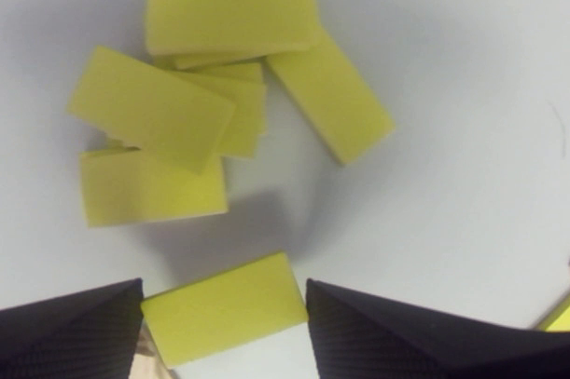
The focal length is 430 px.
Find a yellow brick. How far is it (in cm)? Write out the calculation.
Pixel: (223, 312)
Edges: (152, 336), (298, 285)
Span in the image = √((298 - 152)² + (336 - 285)²) = 155 px
Actual span ≈ 4.9 cm
Distance from the camera = focal length · actual span / span in the image = 430 · 4.9 / 155 = 13.6 cm
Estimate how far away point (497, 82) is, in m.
0.13
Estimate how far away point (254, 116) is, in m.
0.12
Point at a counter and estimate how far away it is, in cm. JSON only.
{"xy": [470, 53], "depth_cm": 12.9}
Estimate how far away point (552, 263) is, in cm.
12.8
